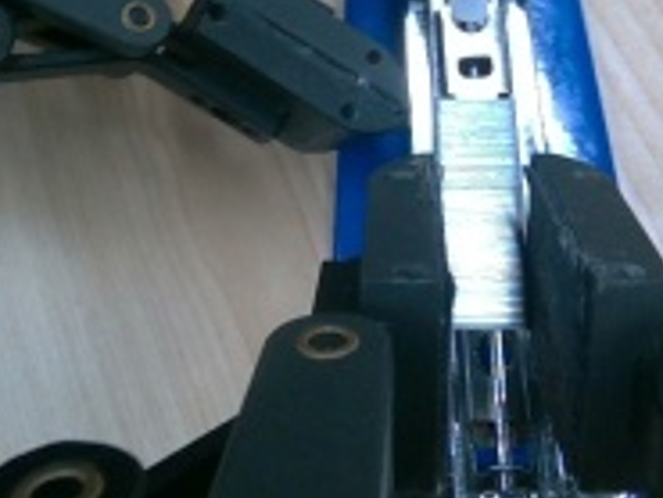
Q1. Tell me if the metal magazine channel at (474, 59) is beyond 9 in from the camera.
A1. no

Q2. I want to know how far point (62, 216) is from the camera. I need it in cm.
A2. Around 17.1 cm.

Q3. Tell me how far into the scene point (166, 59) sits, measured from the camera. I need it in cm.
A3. Estimated at 12.5 cm.

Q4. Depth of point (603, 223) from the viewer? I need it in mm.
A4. About 78 mm.

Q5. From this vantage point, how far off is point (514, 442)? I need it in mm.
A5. I'd estimate 106 mm.

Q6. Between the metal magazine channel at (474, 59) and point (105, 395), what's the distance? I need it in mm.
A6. Approximately 96 mm.

